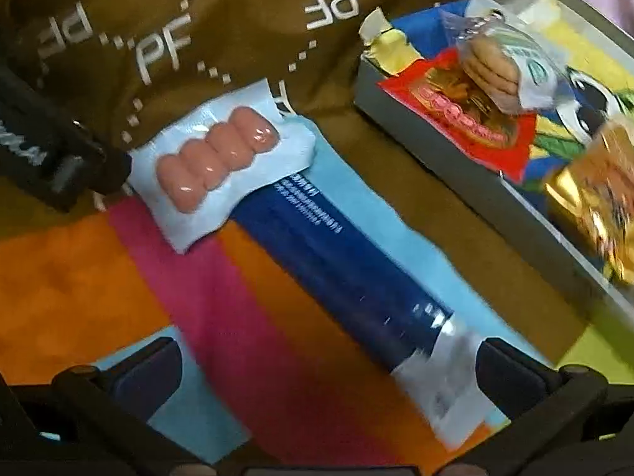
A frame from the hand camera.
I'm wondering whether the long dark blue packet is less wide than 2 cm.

no

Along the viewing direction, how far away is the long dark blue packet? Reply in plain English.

Somewhere near 18.8 cm.

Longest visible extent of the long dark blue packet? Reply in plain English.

Around 10.7 cm long.

